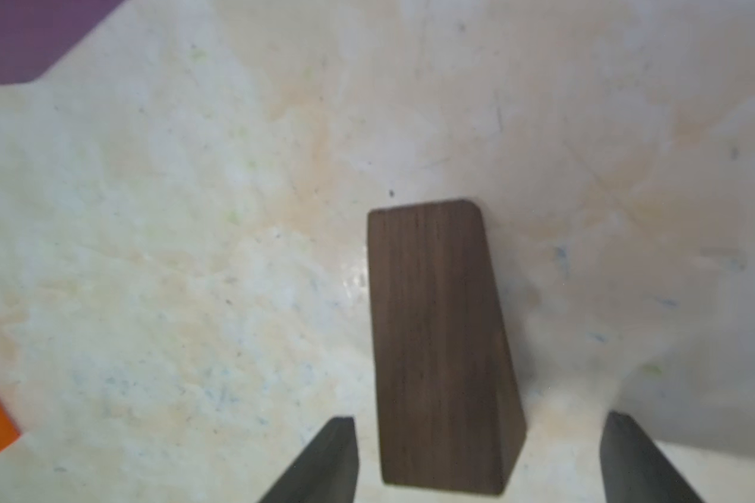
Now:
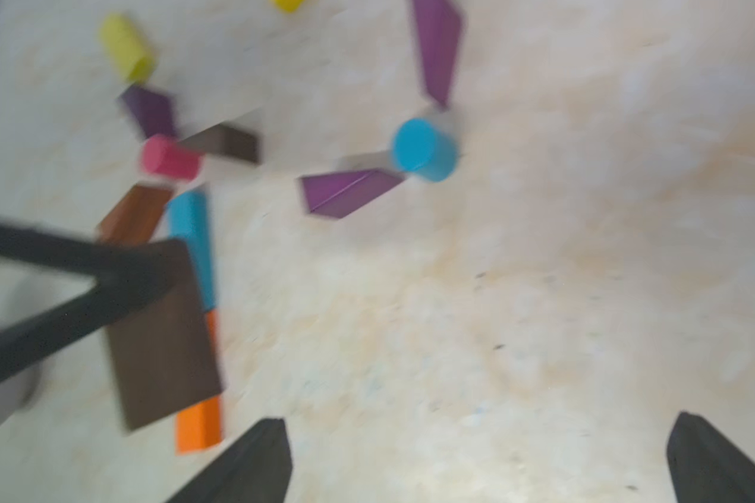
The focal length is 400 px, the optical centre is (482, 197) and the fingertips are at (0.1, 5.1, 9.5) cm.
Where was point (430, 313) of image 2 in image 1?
[297, 294]
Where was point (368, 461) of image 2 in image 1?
[246, 483]
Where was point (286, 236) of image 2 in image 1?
out of view
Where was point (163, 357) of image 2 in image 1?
out of view
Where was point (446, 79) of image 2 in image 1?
out of view
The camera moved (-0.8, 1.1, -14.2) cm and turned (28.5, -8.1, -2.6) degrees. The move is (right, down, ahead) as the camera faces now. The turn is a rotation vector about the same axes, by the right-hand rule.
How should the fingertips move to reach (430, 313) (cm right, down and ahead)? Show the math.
Match in image 1: (297, 294)
Lens distortion: small
Without the rotation = (297, 294) rotated by (-28.5, 8.1, 2.6) degrees = (311, 531)
Parallax in y = 531 - 313 = 218 px
Pixels from centre = 531 - 197 = 334 px
Depth = (focal length * move down - pixels from centre * move ahead) / parallax = (400 * 1.1 - 334 * (-14.2)) / 218 = (440 - (-4742.8)) / 218 = 5182.8 / 218 = 23.8 cm
Right of the camera: about -3.1 cm
Down from the camera: about 6.4 cm
Offset = (right, down, depth) - fingertips = (-3.1, 6.4, 23.8) - (0.1, 5.1, 9.5) = (-3.2, 1.3, 14.3) cm
If I closed now, would that point be between the fingertips? no
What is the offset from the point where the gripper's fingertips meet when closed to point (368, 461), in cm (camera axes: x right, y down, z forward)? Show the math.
Match in image 1: (246, 483)
Lens distortion: small
Without the rotation = (246, 483) rotated by (-28.5, 8.1, 2.6) degrees = (148, 910)
Parallax in y = 910 - 461 = 449 px
Pixels from centre = 910 - 197 = 713 px
Depth = (focal length * move down - pixels from centre * move ahead) / parallax = (400 * 1.1 - 713 * (-14.2)) / 449 = (440 - (-10124.6)) / 449 = 10564.6 / 449 = 23.5 cm
Right of the camera: about -6.7 cm
Down from the camera: about 14.5 cm
Offset = (right, down, depth) - fingertips = (-6.7, 14.5, 23.5) - (0.1, 5.1, 9.5) = (-6.8, 9.4, 14.0) cm
If I closed now, would that point be between the fingertips? no
